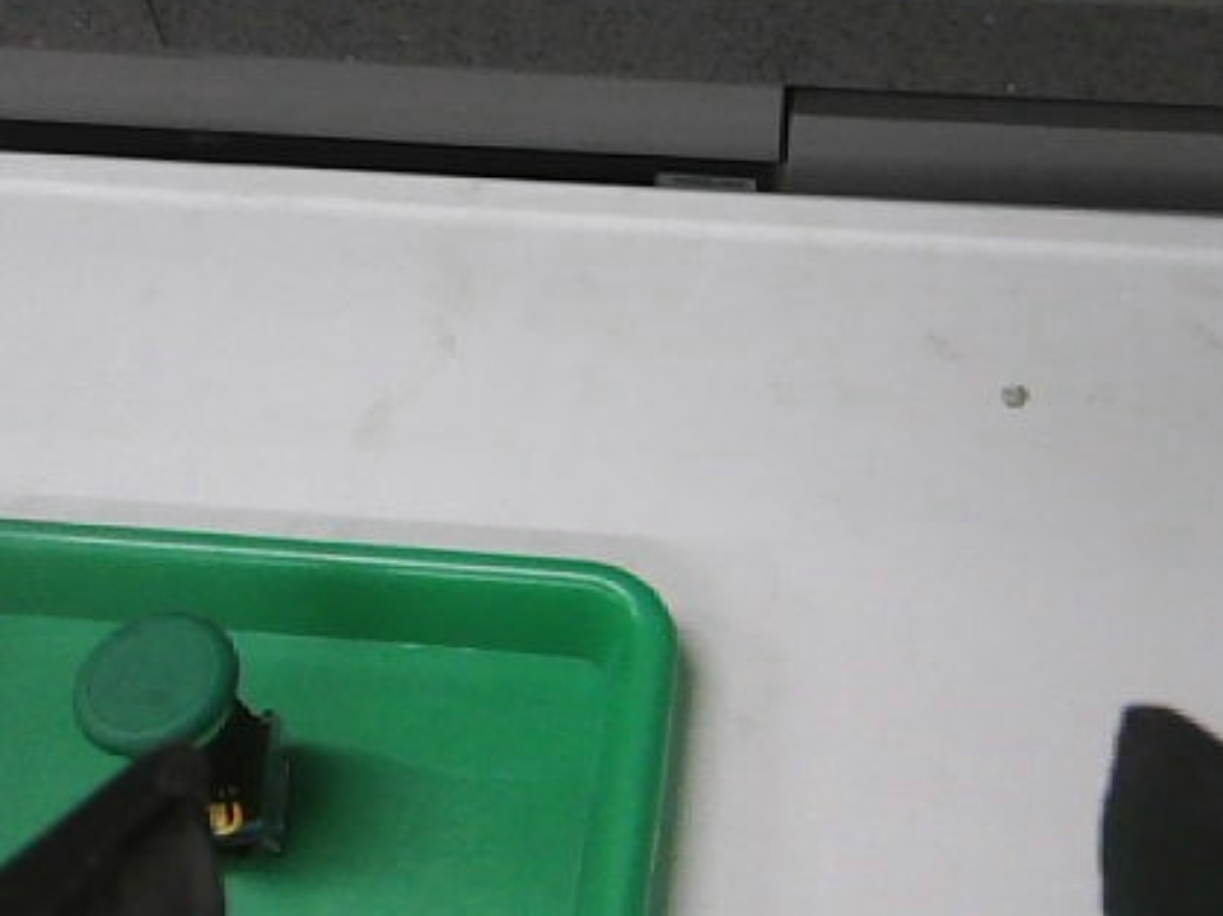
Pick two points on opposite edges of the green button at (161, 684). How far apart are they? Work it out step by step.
Physical span ≈ 3.7 cm
Endpoints: (77, 684), (234, 684)
Span in the image = 234 − 77 = 157 px
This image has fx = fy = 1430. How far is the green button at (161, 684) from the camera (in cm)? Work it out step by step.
Distance from the camera = focal length × physical span / span in the image = 1430 × 3.7 / 157 = 33.7 cm
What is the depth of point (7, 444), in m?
0.49
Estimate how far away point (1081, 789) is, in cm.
40.4
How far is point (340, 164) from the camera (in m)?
0.58
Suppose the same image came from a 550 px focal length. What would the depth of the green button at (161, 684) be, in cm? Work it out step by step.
Distance from the camera = focal length × physical span / span in the image = 550 × 3.7 / 157 = 13.0 cm
